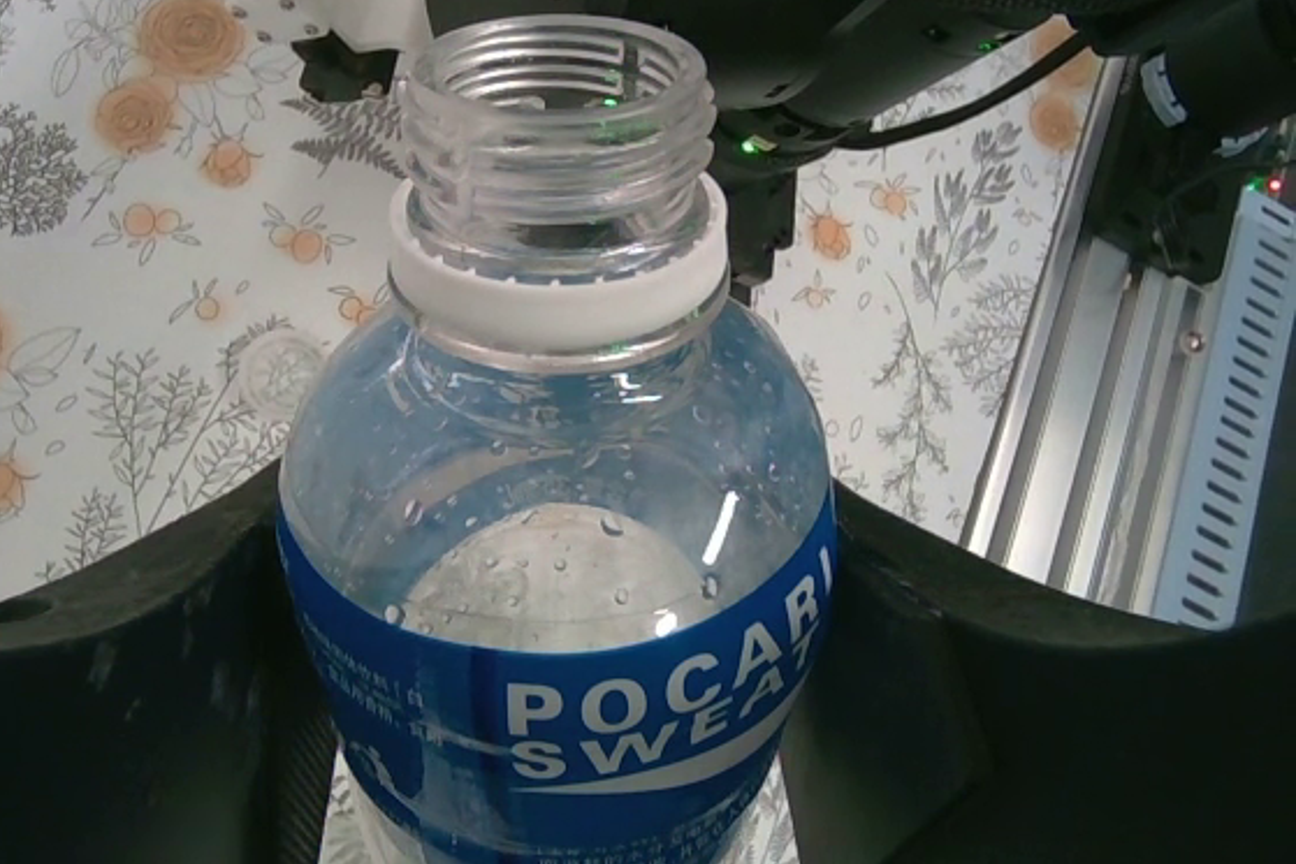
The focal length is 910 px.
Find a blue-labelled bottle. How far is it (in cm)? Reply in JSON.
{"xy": [555, 538], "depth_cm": 8.0}
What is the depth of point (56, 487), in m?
0.31
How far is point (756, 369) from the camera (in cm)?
9.3
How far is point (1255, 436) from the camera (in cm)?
41.8
